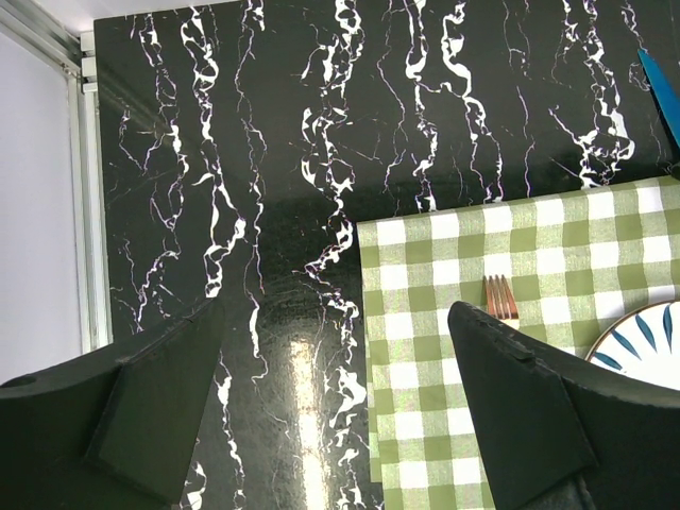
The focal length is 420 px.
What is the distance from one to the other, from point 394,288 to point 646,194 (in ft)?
0.843

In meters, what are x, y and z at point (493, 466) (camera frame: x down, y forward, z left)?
(0.056, 0.111, -0.041)

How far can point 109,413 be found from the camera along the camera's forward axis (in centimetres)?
7.7

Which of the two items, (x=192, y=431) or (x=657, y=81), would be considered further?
(x=657, y=81)

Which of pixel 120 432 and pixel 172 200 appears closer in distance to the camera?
pixel 120 432

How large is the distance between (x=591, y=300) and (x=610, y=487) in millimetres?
379

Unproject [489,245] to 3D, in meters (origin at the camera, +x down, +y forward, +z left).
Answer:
(-0.013, 0.395, -0.141)

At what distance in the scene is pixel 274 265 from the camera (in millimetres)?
415

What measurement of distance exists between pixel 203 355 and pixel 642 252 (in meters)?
0.423

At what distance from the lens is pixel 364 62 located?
16.71 inches

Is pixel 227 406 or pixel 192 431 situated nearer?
pixel 192 431

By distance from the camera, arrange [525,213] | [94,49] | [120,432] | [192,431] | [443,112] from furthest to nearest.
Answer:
[94,49] > [443,112] > [525,213] > [192,431] > [120,432]

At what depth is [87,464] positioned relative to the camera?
0.070 meters

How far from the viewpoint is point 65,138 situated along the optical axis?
46.8 centimetres

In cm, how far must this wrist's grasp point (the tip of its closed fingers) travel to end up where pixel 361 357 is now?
26.7

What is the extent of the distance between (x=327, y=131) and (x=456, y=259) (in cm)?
18.2

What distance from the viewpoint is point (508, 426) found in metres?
0.101

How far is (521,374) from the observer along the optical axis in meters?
0.095

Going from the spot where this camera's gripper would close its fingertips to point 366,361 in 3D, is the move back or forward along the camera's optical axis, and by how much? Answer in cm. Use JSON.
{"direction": "forward", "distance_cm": 25.4}

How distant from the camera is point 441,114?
0.417m

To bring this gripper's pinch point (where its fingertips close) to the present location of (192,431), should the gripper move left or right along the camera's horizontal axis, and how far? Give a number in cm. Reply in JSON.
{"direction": "left", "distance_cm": 4.2}

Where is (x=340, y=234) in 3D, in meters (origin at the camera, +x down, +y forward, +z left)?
(-0.025, 0.413, 0.001)

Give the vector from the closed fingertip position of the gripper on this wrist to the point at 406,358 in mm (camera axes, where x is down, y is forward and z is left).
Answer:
(76, 250, -64)

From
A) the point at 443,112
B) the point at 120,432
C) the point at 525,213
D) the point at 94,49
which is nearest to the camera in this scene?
the point at 120,432

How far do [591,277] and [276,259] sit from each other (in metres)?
0.305

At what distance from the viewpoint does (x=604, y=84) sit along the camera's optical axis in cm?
41.0

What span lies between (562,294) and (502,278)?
2.33 inches
